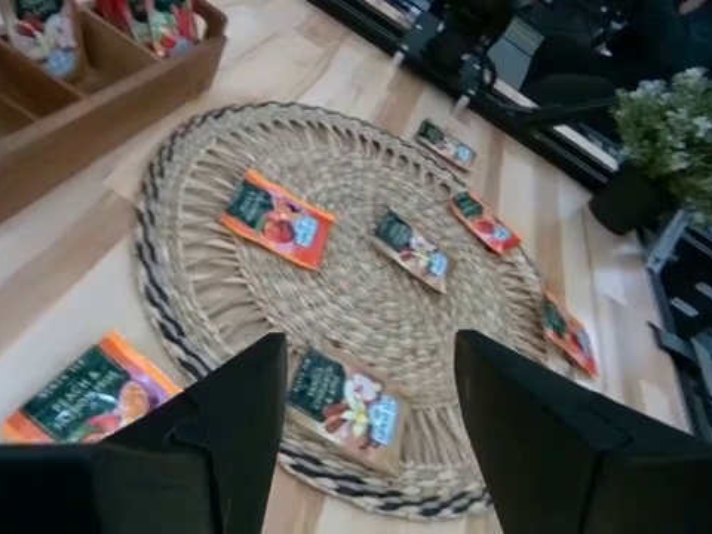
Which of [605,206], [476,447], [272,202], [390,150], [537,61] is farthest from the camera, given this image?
[537,61]

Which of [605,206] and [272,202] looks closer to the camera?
[272,202]

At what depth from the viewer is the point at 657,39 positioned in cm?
174.4

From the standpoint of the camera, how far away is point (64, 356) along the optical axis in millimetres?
224

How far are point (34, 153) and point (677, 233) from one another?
68.7 cm

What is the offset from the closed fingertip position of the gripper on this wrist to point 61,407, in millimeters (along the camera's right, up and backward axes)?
(-136, -43, -97)

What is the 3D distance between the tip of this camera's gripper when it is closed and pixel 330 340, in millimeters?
199

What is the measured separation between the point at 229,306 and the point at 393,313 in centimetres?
12.0

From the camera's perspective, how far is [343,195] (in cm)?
40.4

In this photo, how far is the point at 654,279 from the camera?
0.623 metres

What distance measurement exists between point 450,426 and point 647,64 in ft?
6.477

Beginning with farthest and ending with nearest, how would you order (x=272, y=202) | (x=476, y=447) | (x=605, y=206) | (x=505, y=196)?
(x=605, y=206) → (x=505, y=196) → (x=272, y=202) → (x=476, y=447)

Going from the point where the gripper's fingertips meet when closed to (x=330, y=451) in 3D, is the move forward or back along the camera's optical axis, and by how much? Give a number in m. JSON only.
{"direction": "forward", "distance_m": 0.149}

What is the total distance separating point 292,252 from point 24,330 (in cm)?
16.3

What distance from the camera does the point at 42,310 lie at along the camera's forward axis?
0.232 metres

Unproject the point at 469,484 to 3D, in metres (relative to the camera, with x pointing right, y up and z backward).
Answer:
(0.068, -0.131, -0.291)

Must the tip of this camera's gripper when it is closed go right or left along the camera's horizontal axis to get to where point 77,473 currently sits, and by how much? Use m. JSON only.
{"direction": "left", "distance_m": 0.025}

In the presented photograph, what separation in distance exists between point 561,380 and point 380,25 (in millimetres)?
669

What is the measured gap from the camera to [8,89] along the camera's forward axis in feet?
0.928

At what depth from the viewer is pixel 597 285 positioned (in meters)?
0.539

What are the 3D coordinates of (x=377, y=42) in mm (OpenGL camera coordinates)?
(28, 300, -645)

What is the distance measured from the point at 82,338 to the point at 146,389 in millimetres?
43

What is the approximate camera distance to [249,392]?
0.075 m

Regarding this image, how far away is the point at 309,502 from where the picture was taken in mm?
240

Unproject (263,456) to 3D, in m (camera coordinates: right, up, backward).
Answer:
(-0.016, -0.033, -0.083)

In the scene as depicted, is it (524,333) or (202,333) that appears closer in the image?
(202,333)

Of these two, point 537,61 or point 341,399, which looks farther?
point 537,61
